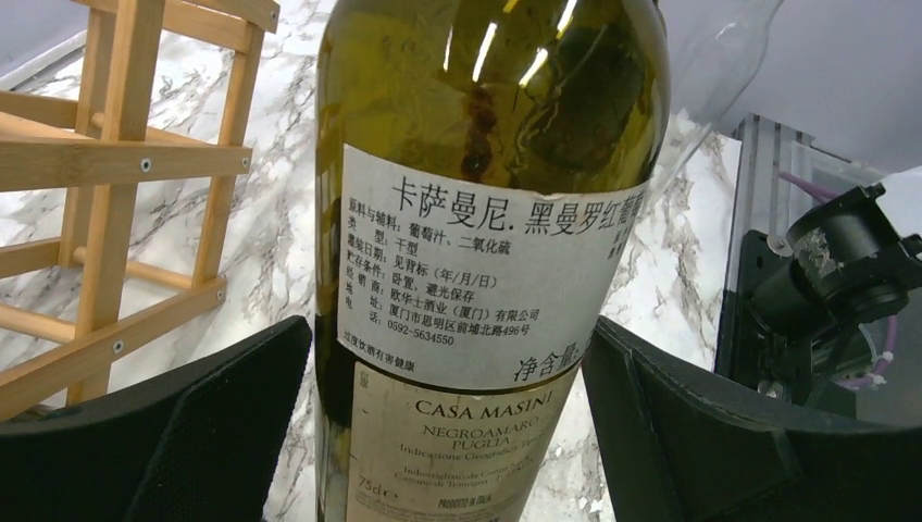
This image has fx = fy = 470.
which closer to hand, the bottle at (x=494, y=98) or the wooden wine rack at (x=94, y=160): the bottle
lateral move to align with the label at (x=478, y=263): right by 9 mm
